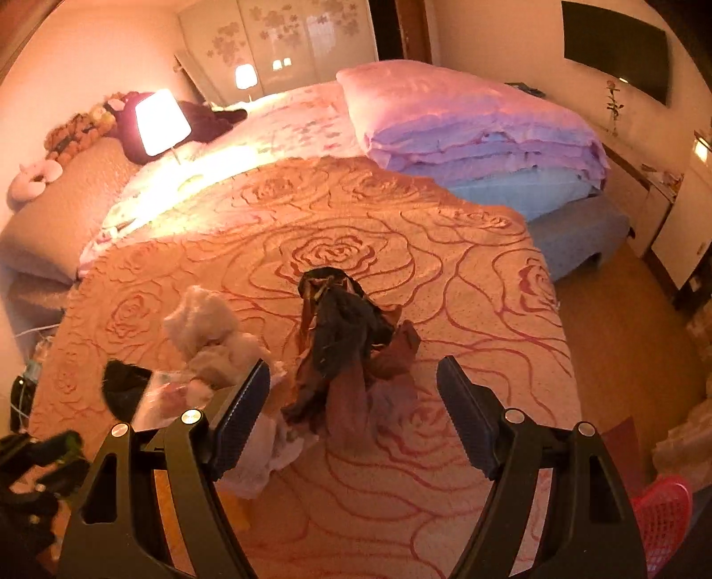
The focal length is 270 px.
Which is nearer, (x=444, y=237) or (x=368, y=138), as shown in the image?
(x=444, y=237)

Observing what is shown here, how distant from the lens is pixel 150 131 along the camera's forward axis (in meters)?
0.55

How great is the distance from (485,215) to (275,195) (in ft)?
0.86

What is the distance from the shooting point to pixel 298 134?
0.85m

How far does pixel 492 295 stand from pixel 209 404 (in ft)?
0.60

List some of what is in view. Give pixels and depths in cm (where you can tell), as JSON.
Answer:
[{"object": "red basket", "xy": [663, 521]}, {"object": "white tissue wad", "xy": [205, 330], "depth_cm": 14.6}, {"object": "clear plastic bag", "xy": [165, 401]}, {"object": "dark brown crumpled wrapper", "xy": [347, 343], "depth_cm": 10.8}]

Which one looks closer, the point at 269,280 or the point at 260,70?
the point at 269,280

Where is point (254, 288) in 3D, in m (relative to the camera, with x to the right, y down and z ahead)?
(-0.081, -0.004, 0.215)

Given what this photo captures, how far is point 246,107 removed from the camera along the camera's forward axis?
5.236 feet

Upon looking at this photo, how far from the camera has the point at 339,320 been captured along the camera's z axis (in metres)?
0.11

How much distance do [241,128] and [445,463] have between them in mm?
1539

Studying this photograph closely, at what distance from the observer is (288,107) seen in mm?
1238

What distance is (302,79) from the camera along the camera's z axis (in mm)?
2616

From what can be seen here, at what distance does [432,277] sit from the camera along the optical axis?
19.8cm

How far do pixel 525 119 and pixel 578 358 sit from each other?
74.8cm

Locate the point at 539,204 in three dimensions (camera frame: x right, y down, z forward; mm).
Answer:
(546, -261, 640)

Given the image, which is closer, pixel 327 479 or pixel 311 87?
pixel 327 479

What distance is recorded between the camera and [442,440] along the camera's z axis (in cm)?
12.9
